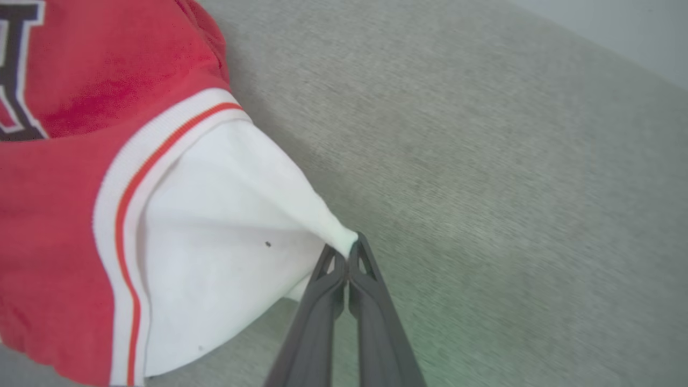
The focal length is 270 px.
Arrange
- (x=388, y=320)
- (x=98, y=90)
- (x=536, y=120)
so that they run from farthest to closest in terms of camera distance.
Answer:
(x=536, y=120) > (x=98, y=90) > (x=388, y=320)

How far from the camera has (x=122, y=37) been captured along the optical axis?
4.72 inches

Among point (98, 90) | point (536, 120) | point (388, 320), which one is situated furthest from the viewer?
point (536, 120)

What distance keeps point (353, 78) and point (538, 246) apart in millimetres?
136

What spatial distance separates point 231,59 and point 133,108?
0.062 meters

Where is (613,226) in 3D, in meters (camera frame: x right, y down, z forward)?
(0.147, 0.018, 0.141)

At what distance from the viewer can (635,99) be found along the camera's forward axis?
169mm

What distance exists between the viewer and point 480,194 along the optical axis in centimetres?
14.2

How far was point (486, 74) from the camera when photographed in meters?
0.164

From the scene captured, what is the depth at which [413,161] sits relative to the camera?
14.5 cm

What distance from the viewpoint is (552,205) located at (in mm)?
142

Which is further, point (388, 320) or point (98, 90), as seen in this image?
point (98, 90)

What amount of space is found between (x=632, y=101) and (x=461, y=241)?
0.527 feet

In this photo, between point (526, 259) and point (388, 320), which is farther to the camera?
point (526, 259)

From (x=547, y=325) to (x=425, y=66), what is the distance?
0.155 meters

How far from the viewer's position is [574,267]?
0.134m

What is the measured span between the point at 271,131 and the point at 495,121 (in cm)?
12.9

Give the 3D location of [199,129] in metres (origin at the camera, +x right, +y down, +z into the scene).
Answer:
(-0.065, -0.029, 0.118)

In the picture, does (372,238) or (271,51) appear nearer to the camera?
(372,238)

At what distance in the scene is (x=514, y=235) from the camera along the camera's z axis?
13.7 cm

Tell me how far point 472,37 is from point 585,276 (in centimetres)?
15.7

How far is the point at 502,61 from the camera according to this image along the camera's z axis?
0.554 ft

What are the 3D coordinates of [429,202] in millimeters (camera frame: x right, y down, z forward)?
(44, 5, 140)
